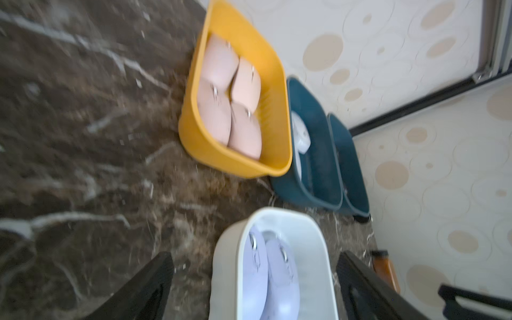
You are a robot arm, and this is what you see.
side-to-side offset of the white storage box at 294,227 from fingertips Right: 5.7 cm.
Does the end effector need a leftward or rightward shift to align with the yellow box at 226,23? Left.
In the picture from the camera on the wrist, what's the up/down difference between the yellow box at 226,23 and the gripper's direction line? Up: 14.3 cm.
Moving forward 17 cm along where it's aimed, does the hand stay short of the white storage box at 294,227? Answer yes or no. No.
